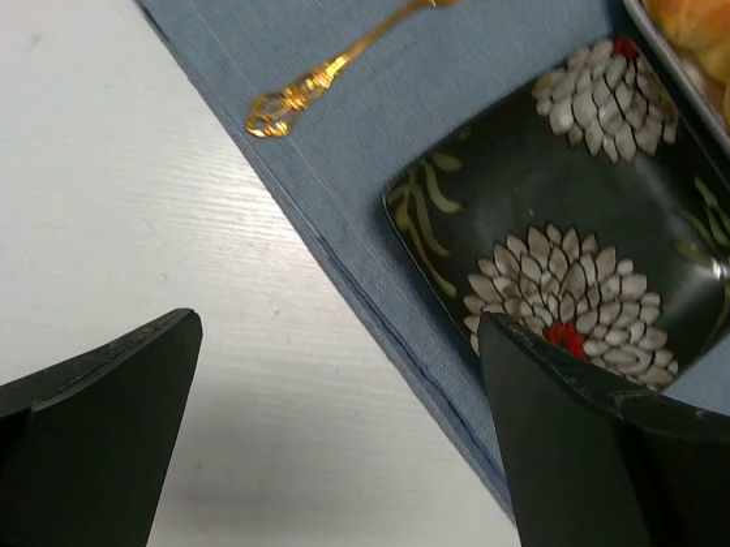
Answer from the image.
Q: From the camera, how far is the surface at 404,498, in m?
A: 0.294 m.
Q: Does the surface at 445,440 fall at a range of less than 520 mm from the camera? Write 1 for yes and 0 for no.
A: 1
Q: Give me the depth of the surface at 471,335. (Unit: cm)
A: 28.3 cm.
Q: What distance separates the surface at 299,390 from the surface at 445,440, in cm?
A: 9.1 cm.
